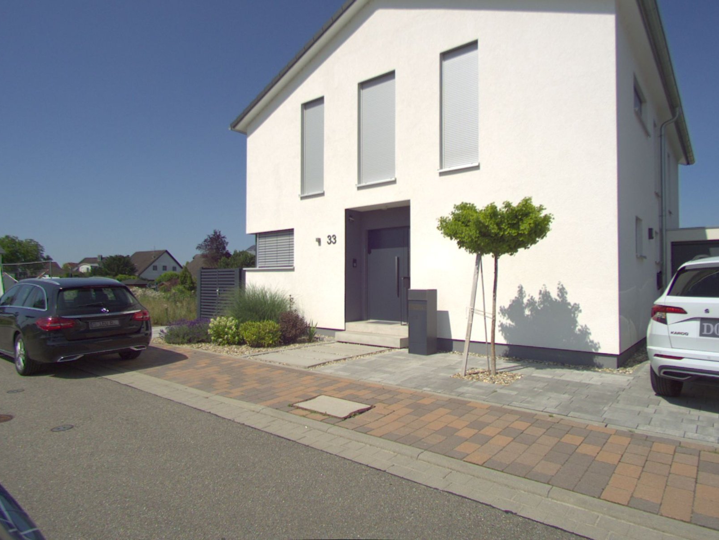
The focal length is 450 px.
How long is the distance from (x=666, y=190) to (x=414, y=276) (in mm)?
6802

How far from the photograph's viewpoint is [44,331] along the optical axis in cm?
625

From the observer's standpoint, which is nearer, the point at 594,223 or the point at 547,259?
the point at 594,223

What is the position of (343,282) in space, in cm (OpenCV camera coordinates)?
(-36, 28, 1009)

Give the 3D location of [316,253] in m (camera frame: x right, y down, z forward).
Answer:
(-1.03, -0.39, 10.64)

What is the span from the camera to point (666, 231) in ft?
36.7

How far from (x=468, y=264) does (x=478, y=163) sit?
5.87 feet

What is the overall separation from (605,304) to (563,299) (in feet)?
1.91

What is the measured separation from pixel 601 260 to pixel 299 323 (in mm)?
5826

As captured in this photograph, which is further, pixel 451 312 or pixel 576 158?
pixel 451 312

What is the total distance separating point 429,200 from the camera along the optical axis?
876 centimetres

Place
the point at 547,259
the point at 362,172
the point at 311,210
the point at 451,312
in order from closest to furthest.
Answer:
the point at 547,259
the point at 451,312
the point at 362,172
the point at 311,210

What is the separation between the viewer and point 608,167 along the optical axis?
22.5 feet

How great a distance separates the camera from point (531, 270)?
7.56 meters

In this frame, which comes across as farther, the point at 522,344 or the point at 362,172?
the point at 362,172

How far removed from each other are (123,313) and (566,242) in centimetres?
712

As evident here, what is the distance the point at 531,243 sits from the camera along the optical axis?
20.5 ft

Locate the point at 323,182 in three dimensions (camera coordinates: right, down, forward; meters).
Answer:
(-0.84, -1.98, 10.50)

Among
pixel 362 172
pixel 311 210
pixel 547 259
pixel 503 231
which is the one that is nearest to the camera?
pixel 503 231

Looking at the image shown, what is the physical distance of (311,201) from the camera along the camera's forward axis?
10.8 m

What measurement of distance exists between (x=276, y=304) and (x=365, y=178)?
342 cm

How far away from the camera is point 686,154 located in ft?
51.4

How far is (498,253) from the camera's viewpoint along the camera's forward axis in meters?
6.67
